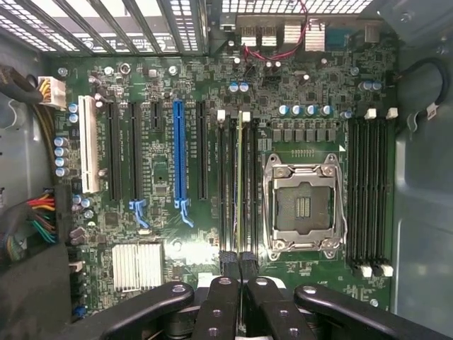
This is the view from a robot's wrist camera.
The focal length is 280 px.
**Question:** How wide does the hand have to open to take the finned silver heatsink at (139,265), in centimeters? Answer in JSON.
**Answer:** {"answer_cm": 4.6}

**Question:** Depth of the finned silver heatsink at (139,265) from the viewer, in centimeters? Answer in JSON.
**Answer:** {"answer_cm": 26.2}

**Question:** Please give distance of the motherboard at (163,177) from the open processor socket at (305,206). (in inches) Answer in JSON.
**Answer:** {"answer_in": 5.5}

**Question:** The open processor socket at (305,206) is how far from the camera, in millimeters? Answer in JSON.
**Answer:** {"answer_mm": 270}

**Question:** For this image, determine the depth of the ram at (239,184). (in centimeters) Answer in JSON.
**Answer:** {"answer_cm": 26.3}

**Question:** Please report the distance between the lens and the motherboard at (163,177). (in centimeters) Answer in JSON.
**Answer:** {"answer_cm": 26.6}

